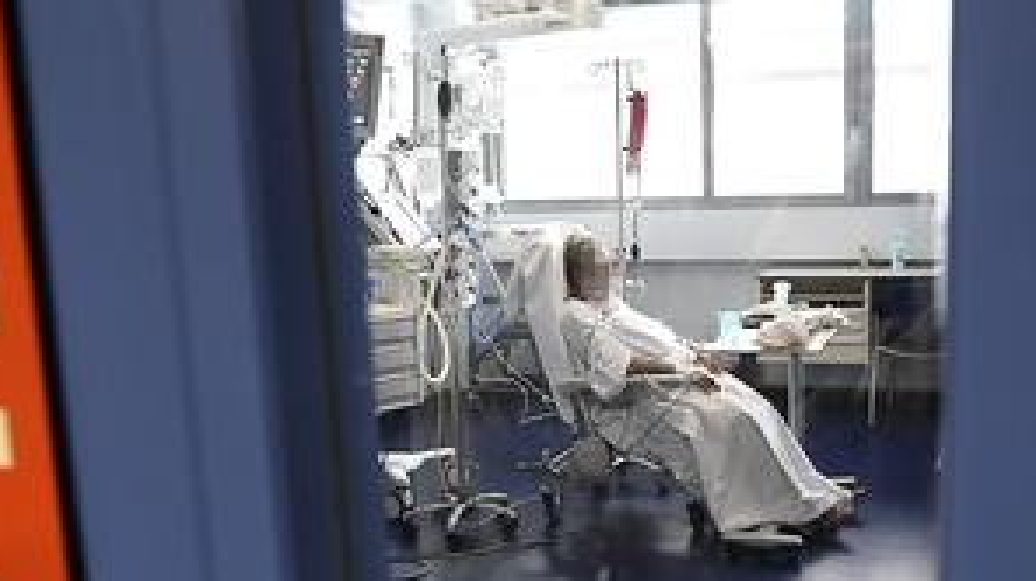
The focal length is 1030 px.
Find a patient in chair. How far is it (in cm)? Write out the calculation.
Position in the image: (691, 411)
Edges: (565, 274), (817, 533)
Size in pixels = √((817 − 565)² + (533 − 274)²) = 361 px
Actual size ≈ 111.0 cm
Depth = focal length × actual size / size in pixels = 1030 × 111.0 / 361 = 316.7 cm
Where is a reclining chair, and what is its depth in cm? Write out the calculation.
Position in the image: (582, 397)
Edges: (516, 260), (726, 551)
Size in pixels = √((726 − 516)² + (551 − 260)²) = 359 px
Actual size ≈ 118.9 cm
Depth = focal length × actual size / size in pixels = 1030 × 118.9 / 359 = 341.1 cm
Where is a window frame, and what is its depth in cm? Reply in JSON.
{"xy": [848, 82], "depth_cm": 449.7}
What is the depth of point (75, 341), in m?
1.078
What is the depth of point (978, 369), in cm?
92.4
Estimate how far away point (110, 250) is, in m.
1.064
